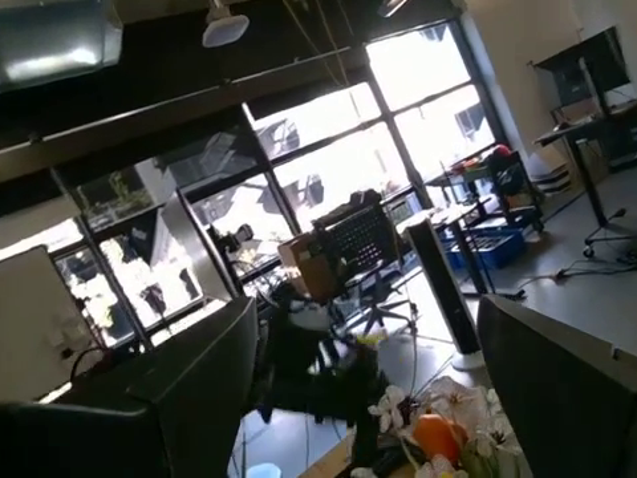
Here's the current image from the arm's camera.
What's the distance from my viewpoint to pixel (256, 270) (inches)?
Its depth is about 146.8 in.
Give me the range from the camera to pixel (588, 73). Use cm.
Its depth is about 265.1 cm.
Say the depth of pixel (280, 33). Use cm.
About 400.7 cm from the camera.
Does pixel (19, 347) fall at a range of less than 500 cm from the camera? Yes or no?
Yes.
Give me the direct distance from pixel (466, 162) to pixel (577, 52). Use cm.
roughly 167.3 cm
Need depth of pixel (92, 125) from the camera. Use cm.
I'd estimate 325.5 cm.
